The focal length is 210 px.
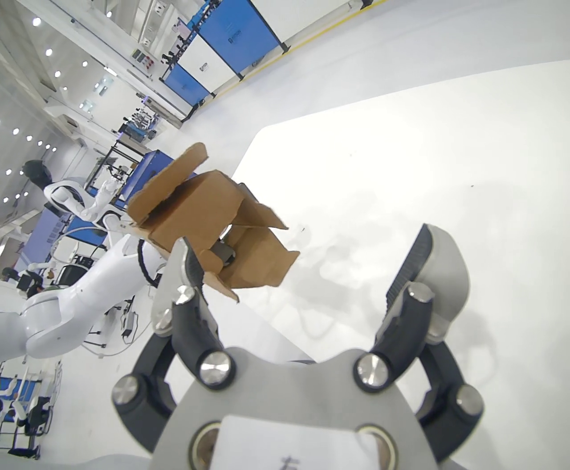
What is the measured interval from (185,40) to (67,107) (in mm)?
3785

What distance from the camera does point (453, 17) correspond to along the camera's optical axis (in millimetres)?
1476

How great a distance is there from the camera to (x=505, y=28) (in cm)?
115.7

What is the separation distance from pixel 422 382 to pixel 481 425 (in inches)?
2.60

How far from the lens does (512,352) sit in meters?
0.21

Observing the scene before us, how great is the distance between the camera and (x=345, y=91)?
1913mm

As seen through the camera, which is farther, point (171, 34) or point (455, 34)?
point (171, 34)

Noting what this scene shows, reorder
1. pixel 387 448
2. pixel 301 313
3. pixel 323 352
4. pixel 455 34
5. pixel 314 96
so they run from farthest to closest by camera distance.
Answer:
pixel 314 96 → pixel 455 34 → pixel 301 313 → pixel 323 352 → pixel 387 448

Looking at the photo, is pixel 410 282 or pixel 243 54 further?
pixel 243 54

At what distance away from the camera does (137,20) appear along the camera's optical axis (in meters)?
4.72

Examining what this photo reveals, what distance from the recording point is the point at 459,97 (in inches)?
15.49

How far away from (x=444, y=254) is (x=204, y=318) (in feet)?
0.30

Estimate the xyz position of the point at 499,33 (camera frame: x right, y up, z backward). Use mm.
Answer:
(1281, 1176, -1172)

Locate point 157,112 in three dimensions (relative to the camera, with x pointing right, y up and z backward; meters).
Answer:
(-3.569, 3.019, -5.537)

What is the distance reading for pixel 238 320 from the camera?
1.45 meters

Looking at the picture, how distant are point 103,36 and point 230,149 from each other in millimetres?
4907

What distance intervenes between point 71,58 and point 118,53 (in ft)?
4.65

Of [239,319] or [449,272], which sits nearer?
[449,272]

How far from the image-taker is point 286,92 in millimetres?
2751

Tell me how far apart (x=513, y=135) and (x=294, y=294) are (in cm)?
44.2

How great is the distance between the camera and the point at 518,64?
1.02 meters

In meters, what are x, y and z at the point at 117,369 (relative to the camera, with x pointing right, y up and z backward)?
(-1.931, -1.616, -2.196)

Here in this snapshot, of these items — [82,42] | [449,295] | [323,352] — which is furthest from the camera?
[82,42]
